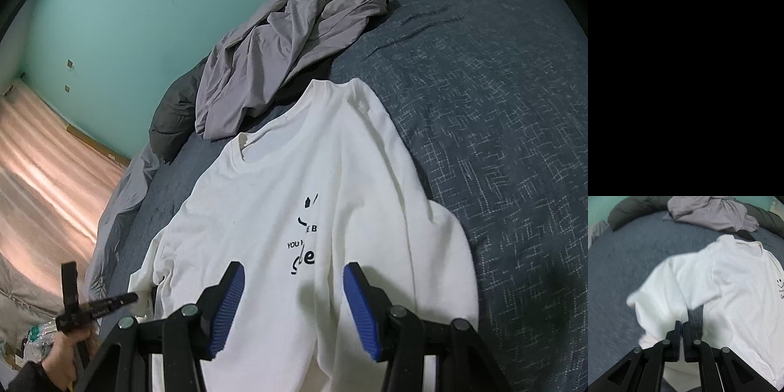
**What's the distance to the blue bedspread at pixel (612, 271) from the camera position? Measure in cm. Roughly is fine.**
23 centimeters.

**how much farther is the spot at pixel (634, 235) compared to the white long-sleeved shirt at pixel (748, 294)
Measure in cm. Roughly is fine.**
15 centimeters.

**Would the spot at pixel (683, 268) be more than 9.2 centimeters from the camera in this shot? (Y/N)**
Y.

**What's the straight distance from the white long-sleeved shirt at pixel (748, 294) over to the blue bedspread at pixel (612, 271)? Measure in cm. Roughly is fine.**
40 centimeters.

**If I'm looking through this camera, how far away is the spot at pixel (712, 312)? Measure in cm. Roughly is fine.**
16 centimeters.

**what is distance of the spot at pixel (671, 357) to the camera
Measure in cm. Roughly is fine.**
6 centimeters.

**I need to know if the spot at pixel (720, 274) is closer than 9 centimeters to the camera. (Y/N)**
N.

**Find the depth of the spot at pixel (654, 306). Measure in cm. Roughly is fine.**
15 centimeters.

